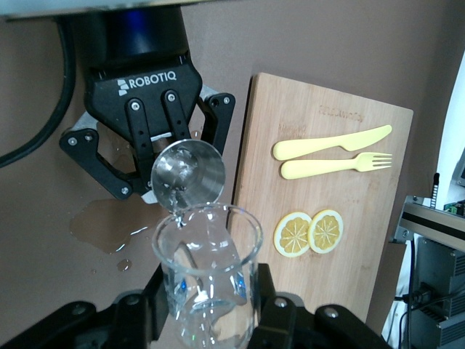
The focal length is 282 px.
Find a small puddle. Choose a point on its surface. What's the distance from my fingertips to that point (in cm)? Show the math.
Where the fingertips would meet: at (215, 278), depth ≈ 16.4 cm
Small puddle: at (109, 225), depth ≈ 29.5 cm
Forward = object depth − fingertip depth = 29.5 − 16.4 = 13.1 cm
Right of the fingertips ≈ -12.1 cm
Down from the fingertips ≈ -0.7 cm
Distance = √(forward² + right² + down²) = √(13.1² + (-12.1)² + (-0.7)²) = 17.8 cm
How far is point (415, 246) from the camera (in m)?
0.460
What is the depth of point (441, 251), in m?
0.428
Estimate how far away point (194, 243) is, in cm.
15.7
